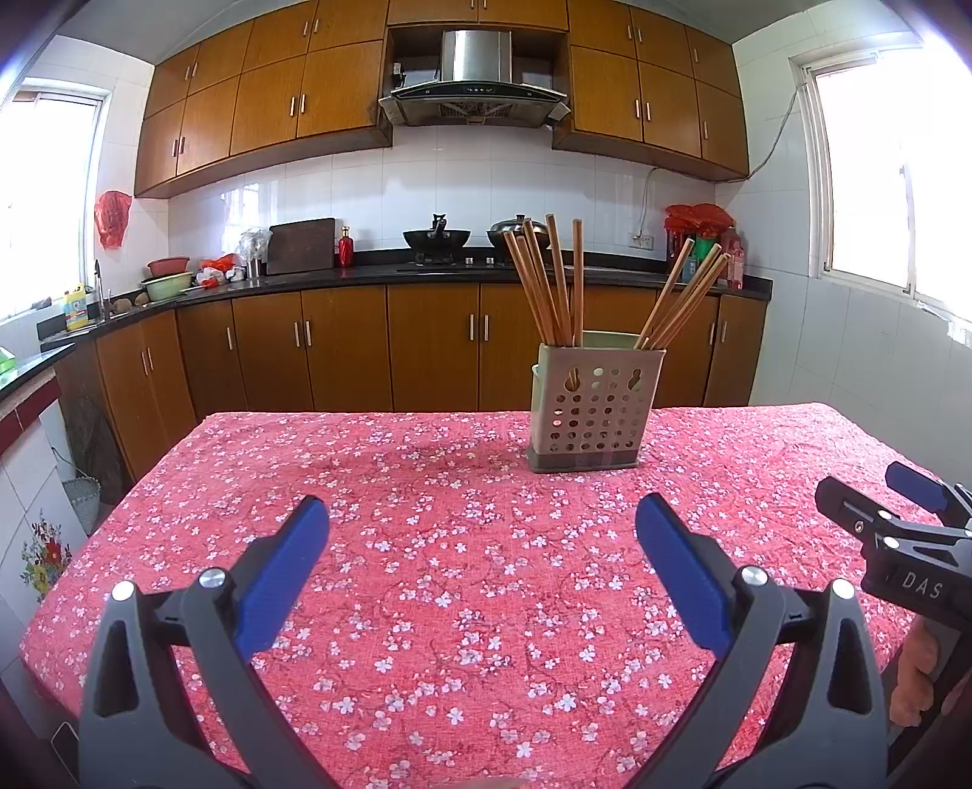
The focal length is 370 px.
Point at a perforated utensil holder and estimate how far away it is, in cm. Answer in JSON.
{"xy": [592, 392], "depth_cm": 36.4}
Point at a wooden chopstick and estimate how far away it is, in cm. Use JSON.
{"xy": [643, 338], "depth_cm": 35.5}
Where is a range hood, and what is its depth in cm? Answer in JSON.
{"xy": [477, 91], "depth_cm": 124.5}
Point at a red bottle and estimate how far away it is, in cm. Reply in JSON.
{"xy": [345, 244], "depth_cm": 178.2}
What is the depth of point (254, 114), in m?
1.200
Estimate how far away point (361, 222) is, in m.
1.820
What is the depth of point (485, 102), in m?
1.339
